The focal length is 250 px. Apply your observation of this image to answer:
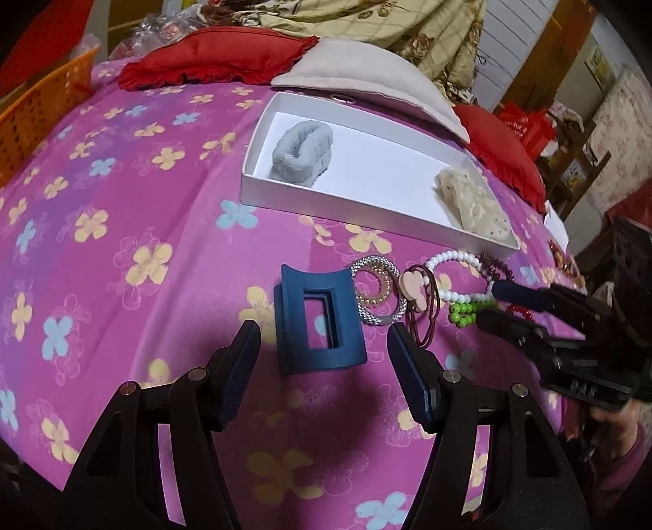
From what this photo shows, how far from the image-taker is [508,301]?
17.3 cm

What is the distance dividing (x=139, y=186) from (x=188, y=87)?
0.280m

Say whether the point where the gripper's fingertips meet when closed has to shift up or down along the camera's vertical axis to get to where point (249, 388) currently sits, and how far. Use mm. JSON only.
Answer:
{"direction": "down", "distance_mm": 39}

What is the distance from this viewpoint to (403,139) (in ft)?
1.145

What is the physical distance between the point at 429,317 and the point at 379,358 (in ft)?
0.200

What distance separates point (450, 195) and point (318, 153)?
0.611 ft

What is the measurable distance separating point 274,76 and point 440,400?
51.3 cm

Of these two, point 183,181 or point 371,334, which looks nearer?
point 371,334

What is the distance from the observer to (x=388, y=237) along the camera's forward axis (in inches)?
9.20

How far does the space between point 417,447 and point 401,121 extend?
1.713 ft

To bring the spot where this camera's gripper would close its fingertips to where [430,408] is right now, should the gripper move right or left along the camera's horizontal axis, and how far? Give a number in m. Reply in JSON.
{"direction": "right", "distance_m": 0.035}

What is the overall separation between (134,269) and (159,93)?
36.3cm

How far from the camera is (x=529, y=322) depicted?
0.119m

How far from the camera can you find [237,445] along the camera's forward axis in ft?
0.374

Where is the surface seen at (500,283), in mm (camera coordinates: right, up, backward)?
(152, -14, -175)

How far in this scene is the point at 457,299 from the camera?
0.212m

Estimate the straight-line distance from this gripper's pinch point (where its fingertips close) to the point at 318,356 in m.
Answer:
0.017

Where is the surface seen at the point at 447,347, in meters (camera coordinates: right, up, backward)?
(0.106, -0.068, -0.188)

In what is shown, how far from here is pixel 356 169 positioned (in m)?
0.277

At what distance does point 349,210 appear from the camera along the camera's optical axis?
21.1 cm

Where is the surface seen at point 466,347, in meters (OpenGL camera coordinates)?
(0.131, -0.073, -0.193)

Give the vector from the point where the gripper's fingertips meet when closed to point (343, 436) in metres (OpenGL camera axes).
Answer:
(0.013, -0.073, -0.003)

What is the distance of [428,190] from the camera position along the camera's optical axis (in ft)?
0.989

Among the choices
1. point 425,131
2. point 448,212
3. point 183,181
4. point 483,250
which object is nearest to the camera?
point 183,181

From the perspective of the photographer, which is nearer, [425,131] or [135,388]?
[135,388]

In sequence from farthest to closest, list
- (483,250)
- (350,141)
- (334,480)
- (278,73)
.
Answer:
1. (278,73)
2. (350,141)
3. (483,250)
4. (334,480)

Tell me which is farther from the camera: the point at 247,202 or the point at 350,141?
the point at 350,141
